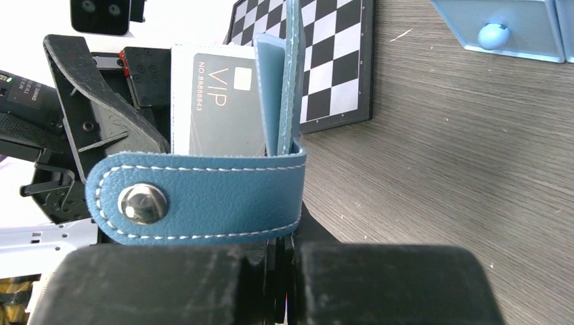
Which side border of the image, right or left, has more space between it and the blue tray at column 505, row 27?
left
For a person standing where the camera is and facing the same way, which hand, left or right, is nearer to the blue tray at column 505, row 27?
right
